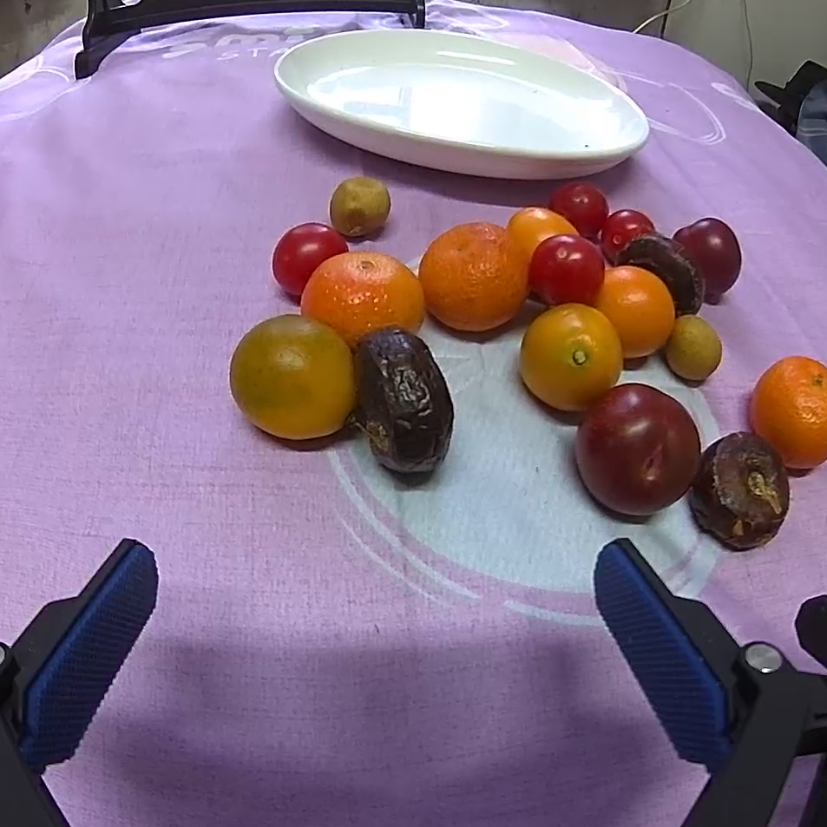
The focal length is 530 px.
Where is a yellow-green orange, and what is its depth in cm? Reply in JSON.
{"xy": [293, 377], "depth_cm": 15.3}
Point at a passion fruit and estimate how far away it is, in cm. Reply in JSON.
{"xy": [404, 401], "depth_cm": 14.1}
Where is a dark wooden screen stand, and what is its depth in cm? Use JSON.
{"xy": [252, 1], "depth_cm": 43.6}
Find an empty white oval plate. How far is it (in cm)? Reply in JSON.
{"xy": [461, 104], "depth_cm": 33.8}
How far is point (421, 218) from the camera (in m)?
0.252
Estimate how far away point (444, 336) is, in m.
0.206
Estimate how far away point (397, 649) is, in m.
0.134
